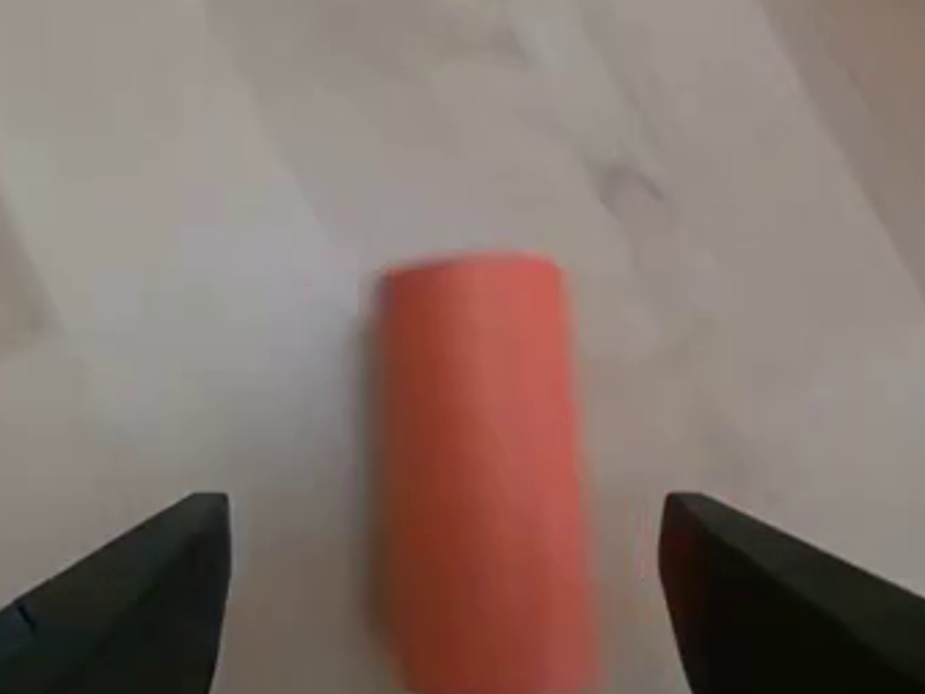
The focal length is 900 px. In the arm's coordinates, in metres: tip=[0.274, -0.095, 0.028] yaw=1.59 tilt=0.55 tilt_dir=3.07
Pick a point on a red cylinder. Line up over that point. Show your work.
Red cylinder: at (488, 480)
Going straight down, the gripper lands at: (441, 525)
Gap right in the picture ≈ 0.006 m
Gap up in the picture ≈ 0.006 m
Picture right, in the arm's axes = (cos(yaw), sin(yaw)) = (cos(1.59), sin(1.59)) = (-0.019, 1.000)
Picture up, in the arm's axes = (-sin(yaw), cos(yaw)) = (-1.000, -0.019)
Move = gap right · picture right + gap up · picture up = 0.006 · (-0.019, 1.000) + 0.006 · (-1.000, -0.019) = (-0.006, 0.006) m
New position = tip + move = (0.274, -0.095) + (-0.006, 0.006) = (0.268, -0.089) m
Length of the move = √((-0.006)² + 0.006²) = 0.008 m
Lined up before moving (within 0.02 m)? 0.008 < 0.02, so yes
